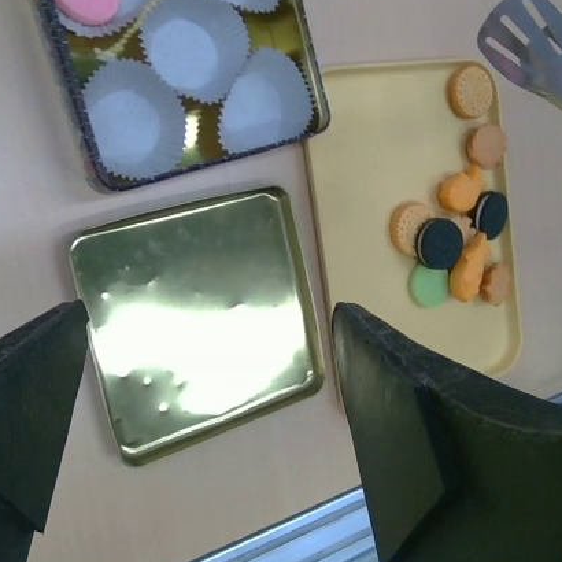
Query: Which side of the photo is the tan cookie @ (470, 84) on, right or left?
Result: right
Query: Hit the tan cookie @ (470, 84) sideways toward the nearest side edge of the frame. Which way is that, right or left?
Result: right
